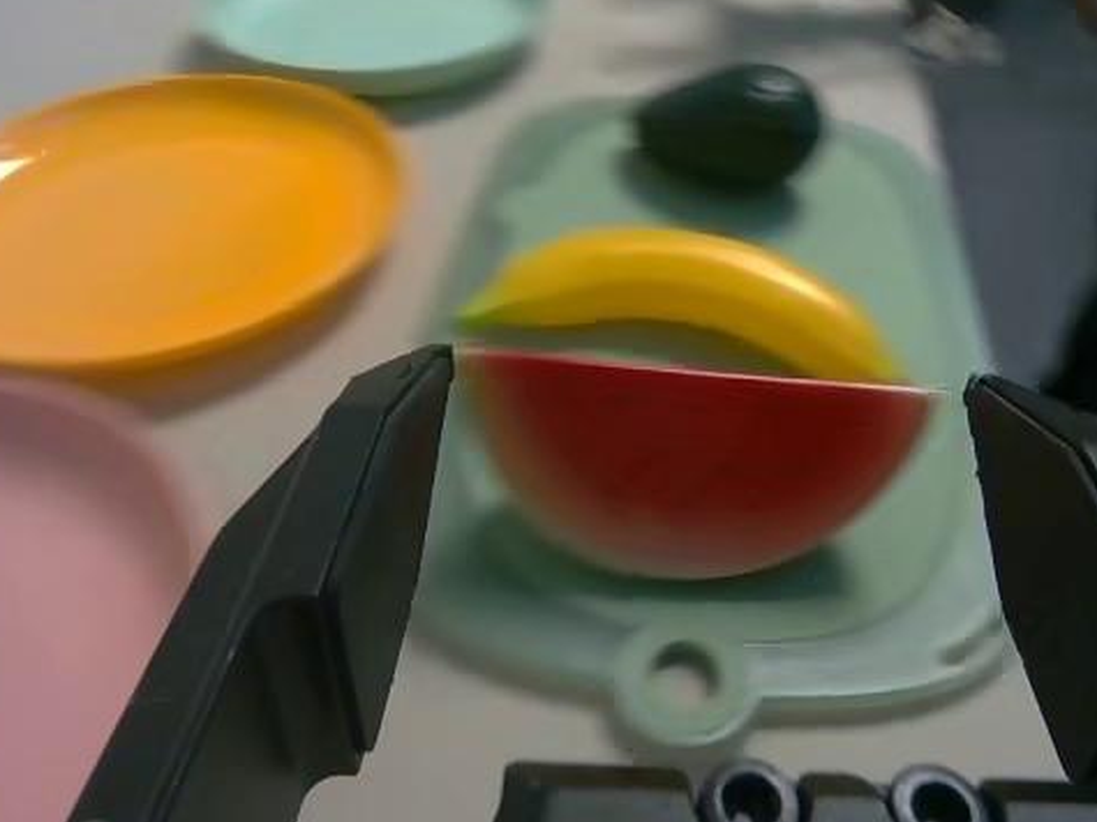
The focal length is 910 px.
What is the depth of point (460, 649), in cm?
25.3
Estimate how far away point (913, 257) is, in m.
0.39
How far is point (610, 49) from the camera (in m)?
0.52
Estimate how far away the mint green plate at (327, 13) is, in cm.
51.0
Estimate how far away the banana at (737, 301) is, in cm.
33.7
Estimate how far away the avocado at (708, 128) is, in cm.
41.3
